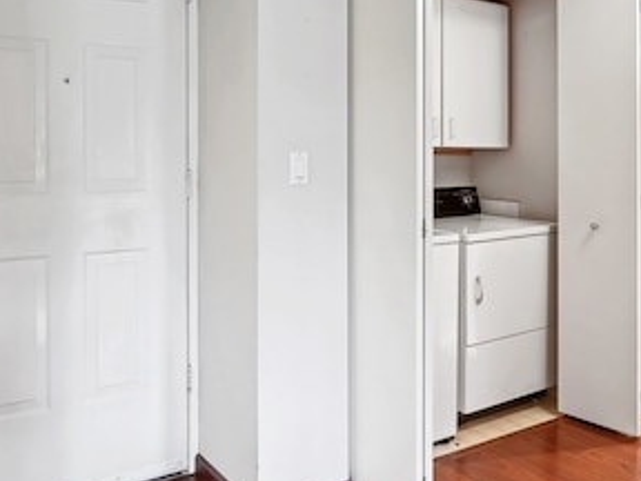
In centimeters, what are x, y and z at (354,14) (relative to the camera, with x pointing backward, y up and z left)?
(-242, 84, -13)

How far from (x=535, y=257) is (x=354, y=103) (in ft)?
5.01

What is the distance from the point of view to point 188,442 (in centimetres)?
278

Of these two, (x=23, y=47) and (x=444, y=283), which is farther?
(x=444, y=283)

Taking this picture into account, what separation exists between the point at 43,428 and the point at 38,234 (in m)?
0.69

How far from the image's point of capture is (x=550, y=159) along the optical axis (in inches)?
146

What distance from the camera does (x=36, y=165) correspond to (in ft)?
7.76

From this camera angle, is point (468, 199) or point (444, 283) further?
point (468, 199)

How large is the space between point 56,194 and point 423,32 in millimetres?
1429

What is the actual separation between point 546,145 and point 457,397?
1480mm

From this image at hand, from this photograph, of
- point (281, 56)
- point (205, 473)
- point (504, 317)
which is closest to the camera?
point (281, 56)

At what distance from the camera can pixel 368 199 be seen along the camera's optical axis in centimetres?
246

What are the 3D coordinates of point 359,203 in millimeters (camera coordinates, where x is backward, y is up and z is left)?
(-2495, 144, -141)

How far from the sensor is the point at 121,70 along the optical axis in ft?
8.14

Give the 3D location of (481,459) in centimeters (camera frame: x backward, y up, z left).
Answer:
(-297, -91, -67)

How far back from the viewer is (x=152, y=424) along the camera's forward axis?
107 inches

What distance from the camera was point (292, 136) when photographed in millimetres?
2331

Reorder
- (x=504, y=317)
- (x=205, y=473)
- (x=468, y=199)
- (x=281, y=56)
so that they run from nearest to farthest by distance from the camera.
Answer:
1. (x=281, y=56)
2. (x=205, y=473)
3. (x=504, y=317)
4. (x=468, y=199)

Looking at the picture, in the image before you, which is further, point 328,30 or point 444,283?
point 444,283

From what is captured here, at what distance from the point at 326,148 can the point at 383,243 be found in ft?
1.32

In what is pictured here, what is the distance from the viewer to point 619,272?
3162mm

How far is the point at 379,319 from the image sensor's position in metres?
2.46

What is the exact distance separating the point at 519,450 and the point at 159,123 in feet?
6.80
